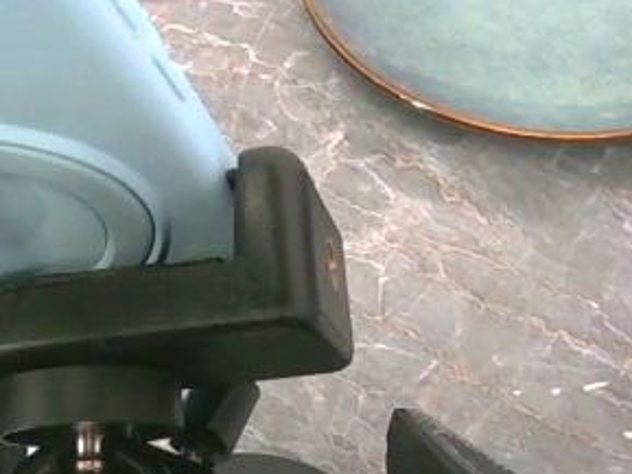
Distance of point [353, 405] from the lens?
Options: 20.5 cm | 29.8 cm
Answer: 29.8 cm
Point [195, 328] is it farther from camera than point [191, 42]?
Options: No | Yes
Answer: No
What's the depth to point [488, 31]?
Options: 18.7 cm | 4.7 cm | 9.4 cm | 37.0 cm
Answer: 37.0 cm
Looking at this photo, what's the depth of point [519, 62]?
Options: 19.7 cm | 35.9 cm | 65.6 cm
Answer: 35.9 cm
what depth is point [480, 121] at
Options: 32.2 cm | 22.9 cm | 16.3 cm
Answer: 32.2 cm
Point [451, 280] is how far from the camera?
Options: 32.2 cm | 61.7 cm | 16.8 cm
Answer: 32.2 cm
